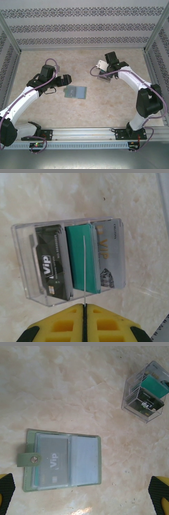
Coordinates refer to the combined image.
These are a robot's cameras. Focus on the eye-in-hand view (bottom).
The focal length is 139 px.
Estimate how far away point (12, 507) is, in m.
0.218
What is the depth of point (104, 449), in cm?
32.3
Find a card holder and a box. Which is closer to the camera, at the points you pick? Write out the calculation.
Card holder: at (62, 460), depth: about 26.5 cm
Box: at (127, 402), depth: about 36.7 cm
Depths: 26.5 < 36.7
Answer: card holder
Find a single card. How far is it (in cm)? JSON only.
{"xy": [53, 464], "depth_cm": 25.5}
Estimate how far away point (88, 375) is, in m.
0.334
